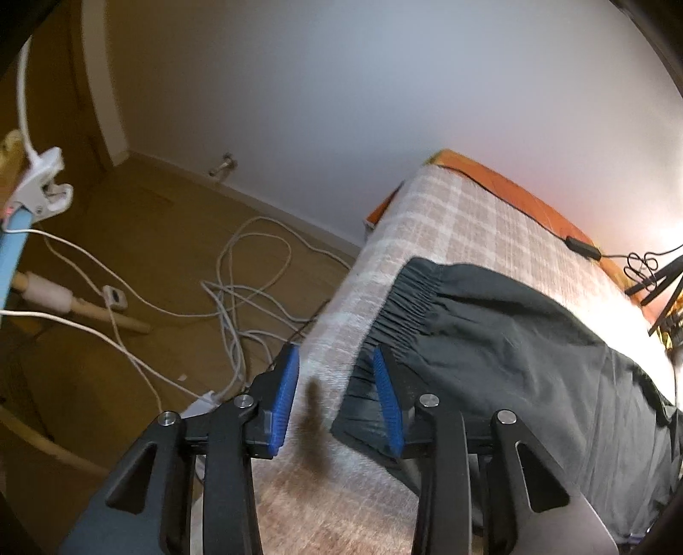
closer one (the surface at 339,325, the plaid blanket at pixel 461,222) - The surface at 339,325
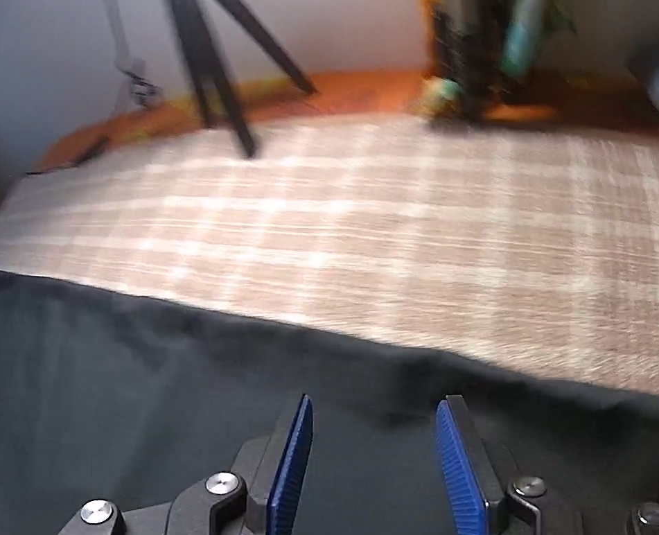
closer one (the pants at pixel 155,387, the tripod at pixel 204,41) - The pants
